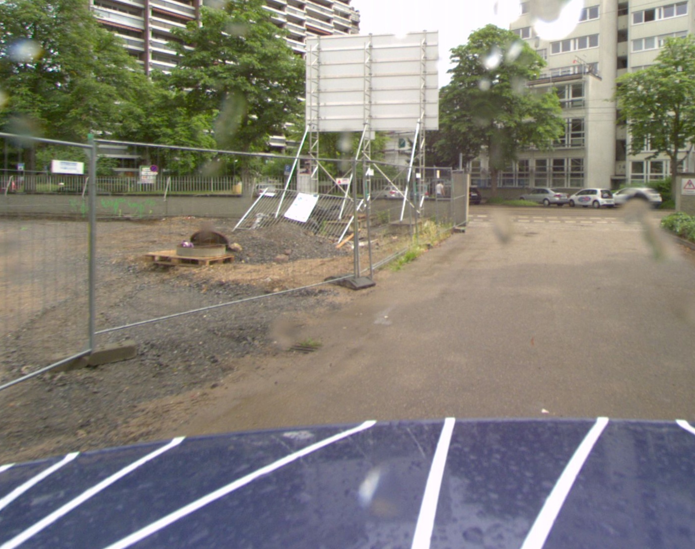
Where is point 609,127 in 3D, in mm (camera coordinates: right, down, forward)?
(25728, -14036, 38454)

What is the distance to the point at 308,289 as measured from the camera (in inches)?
303

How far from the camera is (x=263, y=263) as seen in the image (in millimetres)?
9571

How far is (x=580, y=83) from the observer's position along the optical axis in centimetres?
3546

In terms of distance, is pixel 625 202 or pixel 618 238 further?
pixel 625 202

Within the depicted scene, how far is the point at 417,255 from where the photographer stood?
9.84 meters

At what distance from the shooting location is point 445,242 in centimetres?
1234

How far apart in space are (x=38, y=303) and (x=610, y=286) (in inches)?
341

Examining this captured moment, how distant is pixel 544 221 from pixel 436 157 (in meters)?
19.9

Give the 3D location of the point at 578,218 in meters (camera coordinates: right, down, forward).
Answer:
(11.72, -2.63, 20.93)

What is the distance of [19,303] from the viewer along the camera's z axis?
7969mm

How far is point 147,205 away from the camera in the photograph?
20.6 meters

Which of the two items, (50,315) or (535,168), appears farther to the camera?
(535,168)

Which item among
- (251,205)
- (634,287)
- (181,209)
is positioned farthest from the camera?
(181,209)

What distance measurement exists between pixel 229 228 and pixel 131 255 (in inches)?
201

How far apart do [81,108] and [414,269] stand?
2372cm

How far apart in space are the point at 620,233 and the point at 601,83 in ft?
102

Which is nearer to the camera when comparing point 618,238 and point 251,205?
point 618,238

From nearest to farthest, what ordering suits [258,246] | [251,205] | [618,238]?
[258,246], [618,238], [251,205]

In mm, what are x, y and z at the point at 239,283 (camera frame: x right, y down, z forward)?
(-1612, 92, 8027)

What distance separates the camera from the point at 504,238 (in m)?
13.0

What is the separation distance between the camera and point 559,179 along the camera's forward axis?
39.0 meters

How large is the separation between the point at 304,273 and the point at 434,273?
2.41m
